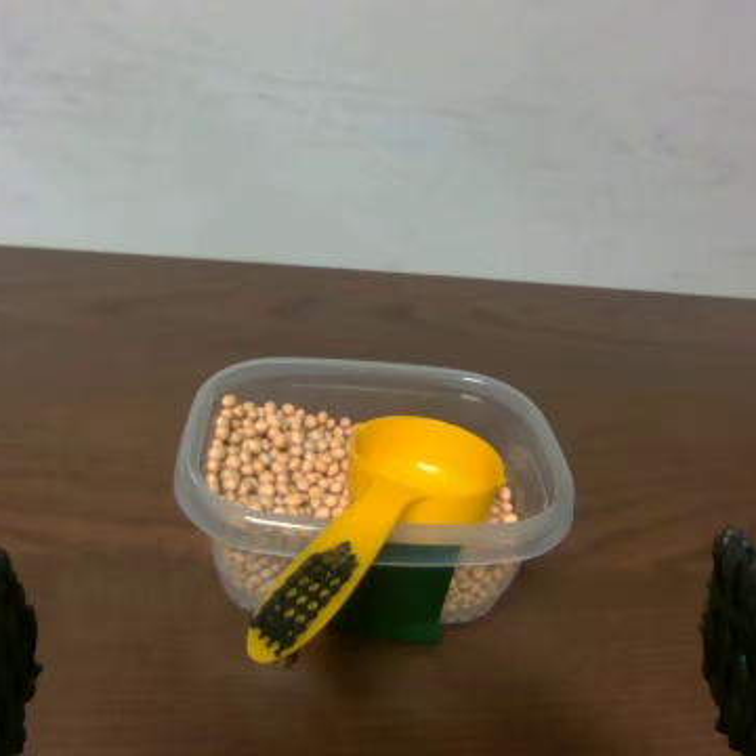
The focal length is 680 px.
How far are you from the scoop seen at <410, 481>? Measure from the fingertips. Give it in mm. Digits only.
192

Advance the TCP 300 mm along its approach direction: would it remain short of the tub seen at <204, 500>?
no

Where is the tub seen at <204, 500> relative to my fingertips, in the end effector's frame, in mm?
left: 54 / down: 73 / forward: 134

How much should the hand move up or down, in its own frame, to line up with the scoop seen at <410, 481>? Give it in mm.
down: 88

